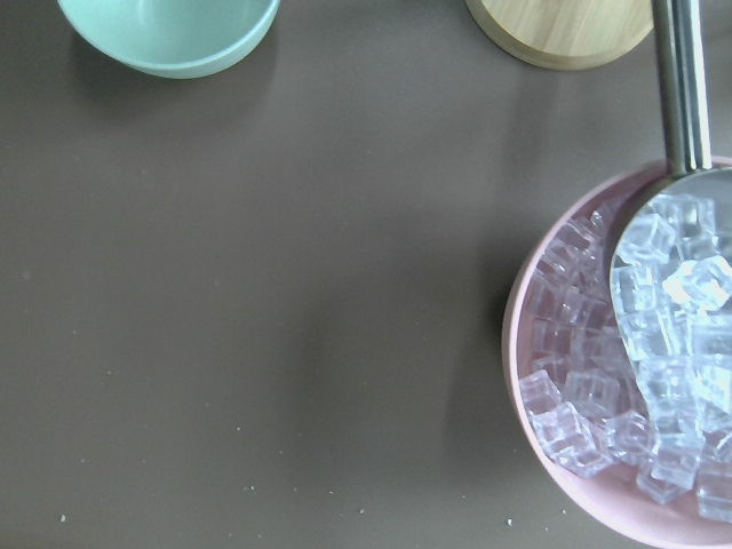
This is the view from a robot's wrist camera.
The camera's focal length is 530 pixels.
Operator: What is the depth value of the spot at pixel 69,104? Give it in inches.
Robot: 13.8 in, roughly.
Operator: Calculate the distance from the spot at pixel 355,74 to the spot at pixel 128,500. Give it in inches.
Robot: Roughly 12.5 in in a straight line.
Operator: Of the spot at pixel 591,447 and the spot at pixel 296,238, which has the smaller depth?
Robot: Going with the spot at pixel 591,447.
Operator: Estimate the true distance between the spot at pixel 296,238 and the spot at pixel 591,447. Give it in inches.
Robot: Around 8.6 in, point to point.
